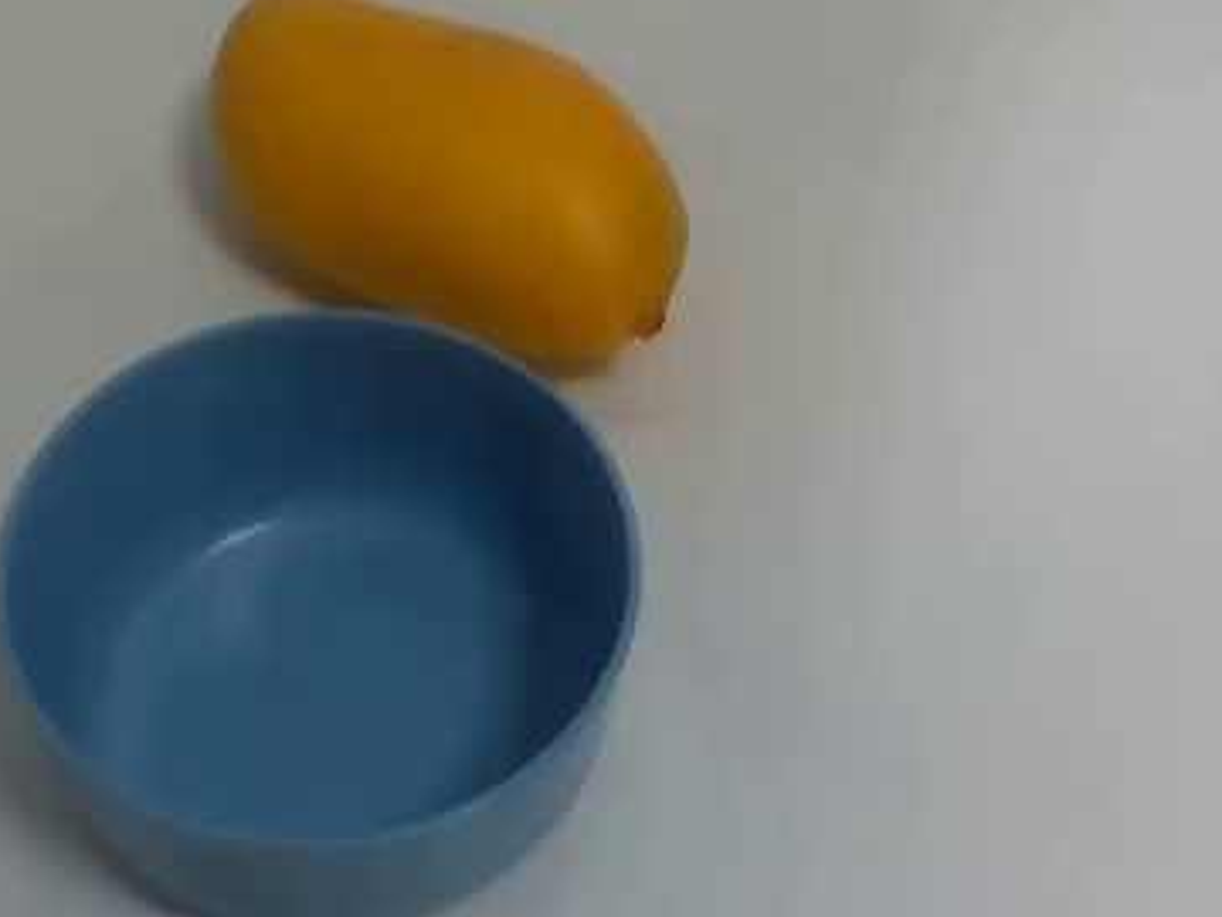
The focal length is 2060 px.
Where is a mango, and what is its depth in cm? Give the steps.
Pixel: (432, 161)
Edge pixels: (210, 83), (681, 257)
Span in the image = sqrt((681 - 210)^2 + (257 - 83)^2) = 502 px
Actual span: about 11.6 cm
Depth = focal length * actual span / span in the image = 2060 * 11.6 / 502 = 47.6 cm
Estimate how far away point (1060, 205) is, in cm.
51.2
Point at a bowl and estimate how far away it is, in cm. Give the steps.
Pixel: (317, 562)
Edge pixels: (182, 340), (487, 881)
Span in the image = sqrt((487 - 182)^2 + (881 - 340)^2) = 621 px
Actual span: about 11.7 cm
Depth = focal length * actual span / span in the image = 2060 * 11.7 / 621 = 38.8 cm
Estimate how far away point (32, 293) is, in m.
0.479
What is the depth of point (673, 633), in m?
0.434
